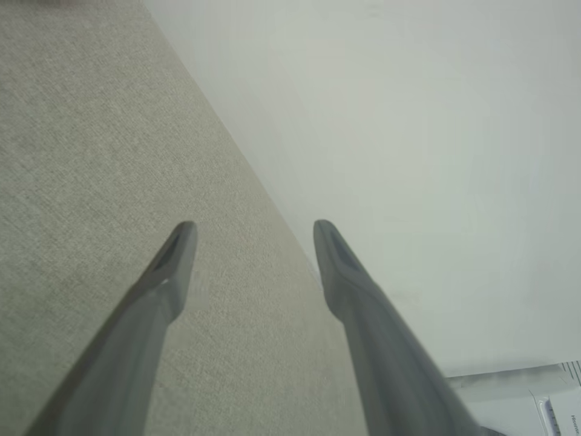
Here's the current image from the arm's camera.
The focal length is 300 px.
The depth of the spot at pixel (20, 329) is 0.124 m.
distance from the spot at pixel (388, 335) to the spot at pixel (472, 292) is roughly 0.985 m
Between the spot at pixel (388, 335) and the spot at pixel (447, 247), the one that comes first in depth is the spot at pixel (388, 335).
